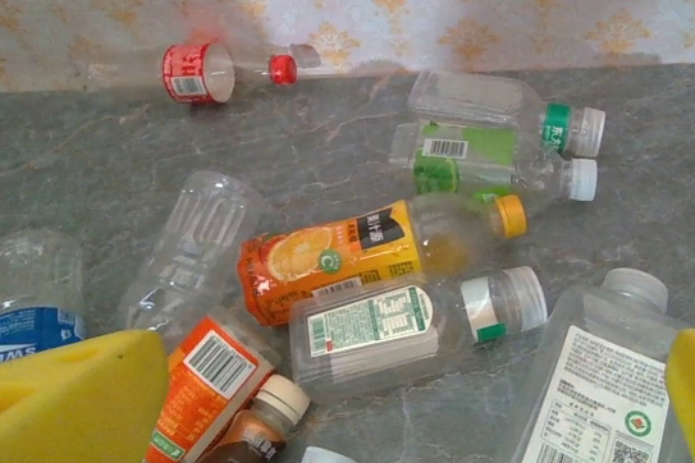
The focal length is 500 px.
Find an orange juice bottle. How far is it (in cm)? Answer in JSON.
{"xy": [433, 233], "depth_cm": 34.5}
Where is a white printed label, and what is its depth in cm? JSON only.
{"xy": [602, 418], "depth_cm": 26.3}
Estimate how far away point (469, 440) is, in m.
0.31
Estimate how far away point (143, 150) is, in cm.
50.9
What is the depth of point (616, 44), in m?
0.49
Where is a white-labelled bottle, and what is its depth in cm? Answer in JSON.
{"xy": [448, 97], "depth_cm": 42.3}
